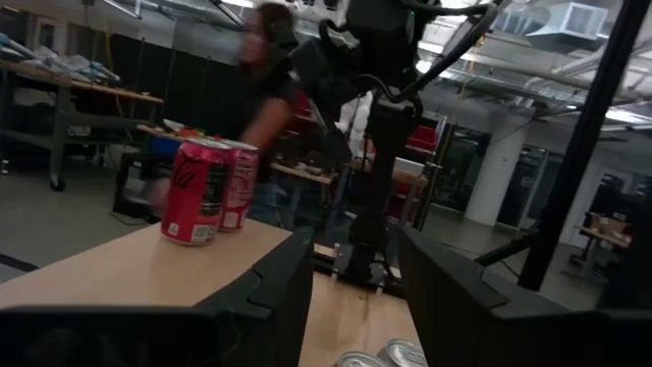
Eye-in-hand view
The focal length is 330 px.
(1) If the photo were rotated 180 degrees, which side would the red can at (200, 179) end up on, left or right?
Solution: Right
(2) Scanning this photo from bottom to top, which of the silver can at (394, 352) or the red can at (200, 179) do you reach last?
Solution: The red can
(3) A lid slides in horizontally and hides the silver can at (394, 352) only after hiding the red can at (200, 179). From which side of the image does it enter: left or right?
Solution: Left
